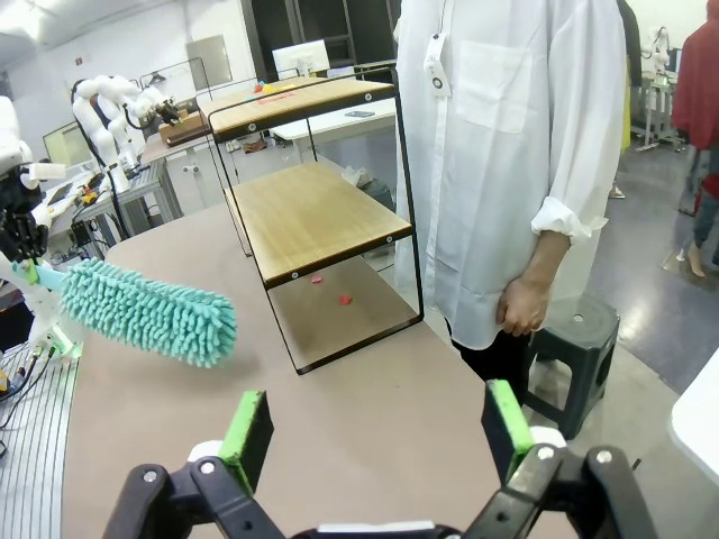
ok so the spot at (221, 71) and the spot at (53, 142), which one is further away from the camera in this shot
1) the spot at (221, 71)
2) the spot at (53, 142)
1
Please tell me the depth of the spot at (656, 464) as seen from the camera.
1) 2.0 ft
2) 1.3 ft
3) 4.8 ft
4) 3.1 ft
4
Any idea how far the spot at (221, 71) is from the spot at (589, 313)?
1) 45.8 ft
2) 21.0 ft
2
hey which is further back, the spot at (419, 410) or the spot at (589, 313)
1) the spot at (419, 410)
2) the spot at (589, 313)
2
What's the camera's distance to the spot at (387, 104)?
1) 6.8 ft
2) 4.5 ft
1
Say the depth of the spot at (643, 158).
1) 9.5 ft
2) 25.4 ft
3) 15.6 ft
1
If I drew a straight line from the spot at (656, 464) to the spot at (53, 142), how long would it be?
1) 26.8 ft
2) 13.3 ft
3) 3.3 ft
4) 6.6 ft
2
